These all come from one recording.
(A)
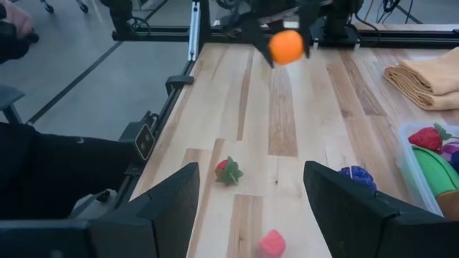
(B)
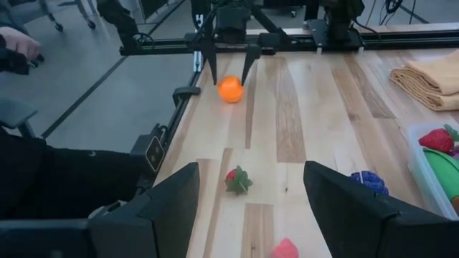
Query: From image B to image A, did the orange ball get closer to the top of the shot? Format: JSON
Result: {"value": "yes"}
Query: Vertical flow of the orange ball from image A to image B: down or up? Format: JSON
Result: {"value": "down"}
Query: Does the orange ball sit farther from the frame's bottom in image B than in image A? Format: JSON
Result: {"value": "no"}
